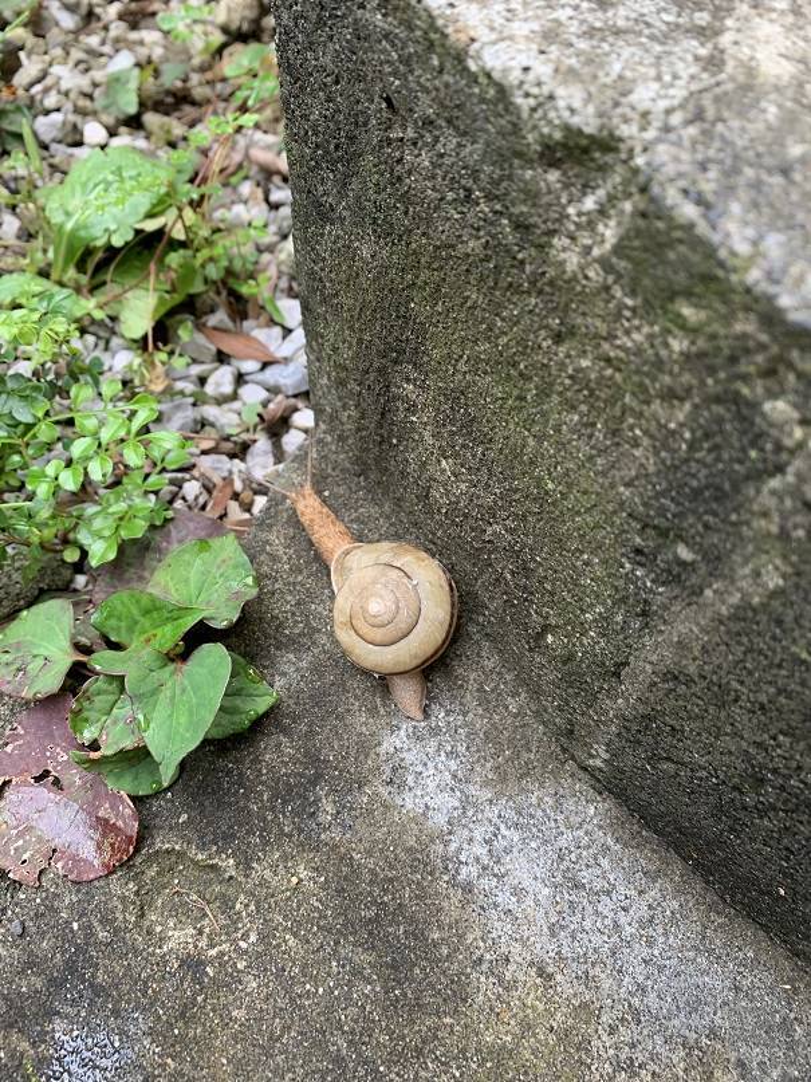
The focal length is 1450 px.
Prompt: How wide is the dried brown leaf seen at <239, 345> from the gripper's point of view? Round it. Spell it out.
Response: One centimetre.

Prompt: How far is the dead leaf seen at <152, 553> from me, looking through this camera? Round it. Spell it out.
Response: Forty-four centimetres.

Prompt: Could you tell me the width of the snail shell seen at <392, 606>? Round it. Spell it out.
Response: Four centimetres.

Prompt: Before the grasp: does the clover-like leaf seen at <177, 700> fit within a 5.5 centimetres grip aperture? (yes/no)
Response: Yes.

